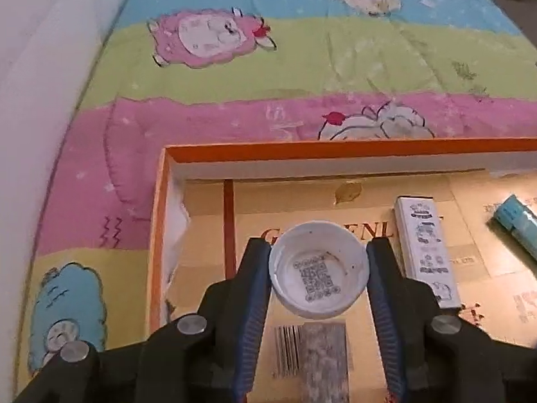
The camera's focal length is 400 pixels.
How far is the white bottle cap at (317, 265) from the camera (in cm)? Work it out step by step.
True span: about 3.1 cm
Edge pixels: (309, 221), (328, 317)
Span in the image = sqrt((328 - 309)^2 + (317 - 221)^2) = 98 px
Depth = focal length * true span / span in the image = 400 * 3.1 / 98 = 12.7 cm
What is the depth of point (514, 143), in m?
0.26
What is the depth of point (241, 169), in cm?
23.5
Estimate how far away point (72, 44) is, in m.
0.28
